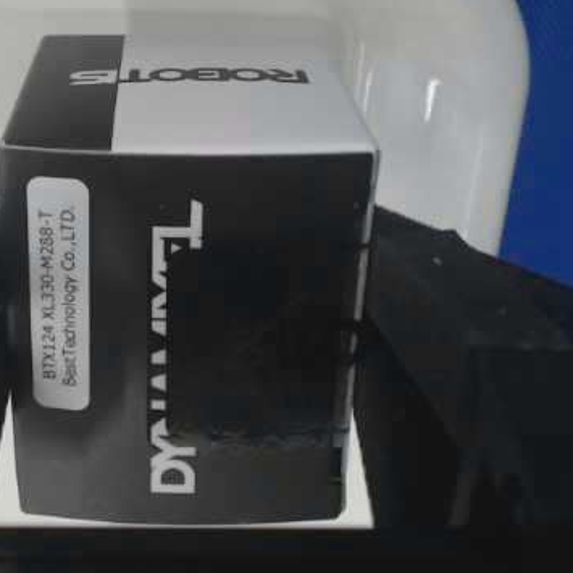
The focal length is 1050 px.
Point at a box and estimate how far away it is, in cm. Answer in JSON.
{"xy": [188, 176], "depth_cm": 13.0}
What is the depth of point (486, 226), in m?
0.193
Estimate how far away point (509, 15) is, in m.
0.179
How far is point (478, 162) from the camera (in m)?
0.188
